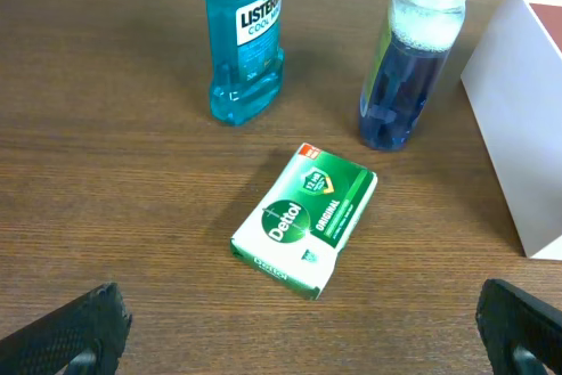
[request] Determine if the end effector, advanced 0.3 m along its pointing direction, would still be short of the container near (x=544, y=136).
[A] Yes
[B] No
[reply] [B] No
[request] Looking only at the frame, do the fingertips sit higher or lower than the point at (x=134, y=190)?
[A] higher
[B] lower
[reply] [B] lower
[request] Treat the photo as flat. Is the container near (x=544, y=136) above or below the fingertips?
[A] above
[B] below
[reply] [A] above
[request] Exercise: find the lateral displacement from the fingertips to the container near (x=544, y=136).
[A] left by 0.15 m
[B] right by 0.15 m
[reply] [B] right by 0.15 m
